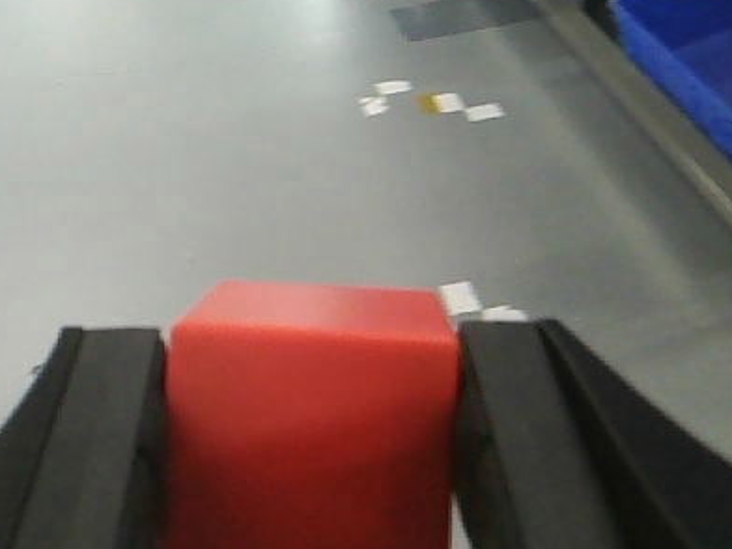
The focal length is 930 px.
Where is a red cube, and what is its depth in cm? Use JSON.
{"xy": [312, 394], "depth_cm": 10.5}
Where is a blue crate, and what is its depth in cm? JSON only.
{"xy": [703, 34], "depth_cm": 176.4}
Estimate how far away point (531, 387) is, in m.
0.098
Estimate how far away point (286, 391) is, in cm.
10.5
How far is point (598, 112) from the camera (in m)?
1.884
